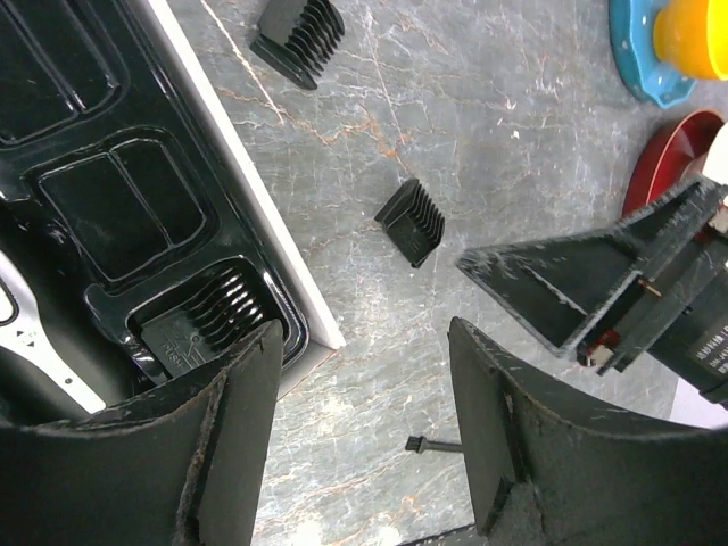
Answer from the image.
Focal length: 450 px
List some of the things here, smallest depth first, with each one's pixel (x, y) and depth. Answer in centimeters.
- black plastic tray: [114, 175]; 17.0 cm
- black cleaning brush: [296, 38]; 23.7 cm
- black cleaning brush: [419, 445]; 35.6 cm
- yellow cup: [691, 35]; 42.0 cm
- blue plastic plate: [647, 77]; 46.4 cm
- red bowl: [666, 157]; 52.8 cm

